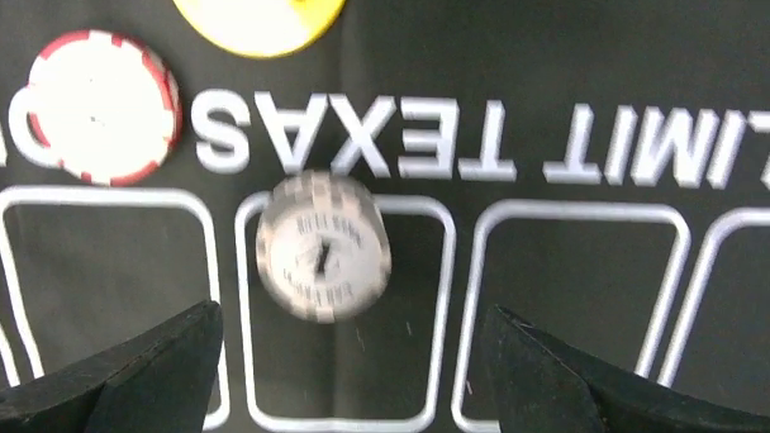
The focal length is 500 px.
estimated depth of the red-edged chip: 14 centimetres
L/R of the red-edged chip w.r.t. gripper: left
